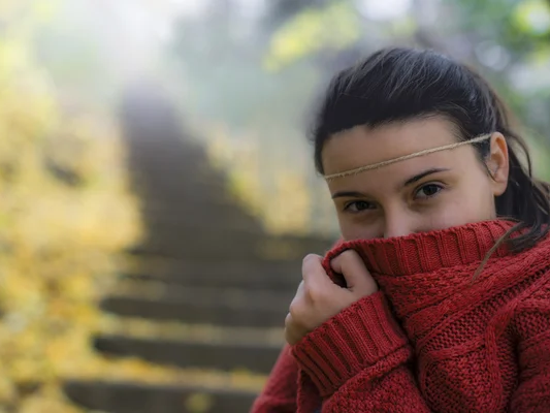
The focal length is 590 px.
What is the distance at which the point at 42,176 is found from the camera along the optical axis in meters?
4.46

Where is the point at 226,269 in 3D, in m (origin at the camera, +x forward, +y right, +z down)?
(4.45, -0.37, 0.48)

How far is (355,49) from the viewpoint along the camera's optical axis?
5.19 m

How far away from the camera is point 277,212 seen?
256 inches

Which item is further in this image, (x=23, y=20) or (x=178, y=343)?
(x=23, y=20)

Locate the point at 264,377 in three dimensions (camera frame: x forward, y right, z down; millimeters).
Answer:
(3228, -57, 935)

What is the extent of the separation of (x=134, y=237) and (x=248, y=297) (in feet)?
4.41

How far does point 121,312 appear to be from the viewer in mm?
3797

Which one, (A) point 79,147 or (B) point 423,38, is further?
(A) point 79,147

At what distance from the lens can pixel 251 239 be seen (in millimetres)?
4907

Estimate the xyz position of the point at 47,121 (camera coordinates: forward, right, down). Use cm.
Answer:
(467, -181, -68)

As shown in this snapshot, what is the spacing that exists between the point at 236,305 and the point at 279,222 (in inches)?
100.0

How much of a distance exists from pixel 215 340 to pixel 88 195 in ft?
7.84

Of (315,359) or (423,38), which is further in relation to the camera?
(423,38)

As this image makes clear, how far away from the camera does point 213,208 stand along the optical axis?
18.9ft

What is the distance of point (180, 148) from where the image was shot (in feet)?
25.3

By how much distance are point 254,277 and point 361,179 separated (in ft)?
11.1

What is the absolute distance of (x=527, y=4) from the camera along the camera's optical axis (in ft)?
10.4

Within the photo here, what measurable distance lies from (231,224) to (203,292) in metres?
1.59

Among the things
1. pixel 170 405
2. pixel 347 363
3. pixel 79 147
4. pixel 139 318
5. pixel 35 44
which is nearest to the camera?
pixel 347 363

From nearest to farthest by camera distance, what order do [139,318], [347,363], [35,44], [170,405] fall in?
[347,363], [170,405], [139,318], [35,44]

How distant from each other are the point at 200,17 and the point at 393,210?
438 inches

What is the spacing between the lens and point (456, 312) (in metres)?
0.86
